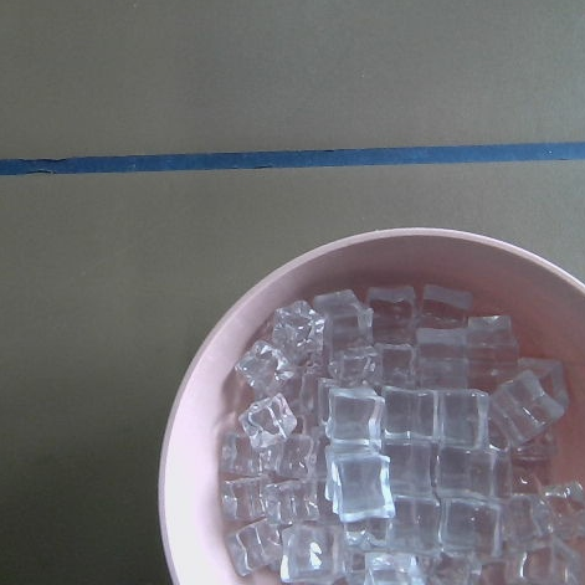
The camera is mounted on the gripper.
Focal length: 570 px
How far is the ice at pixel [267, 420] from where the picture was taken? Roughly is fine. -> Around 27 centimeters.
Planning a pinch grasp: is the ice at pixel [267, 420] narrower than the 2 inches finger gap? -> yep
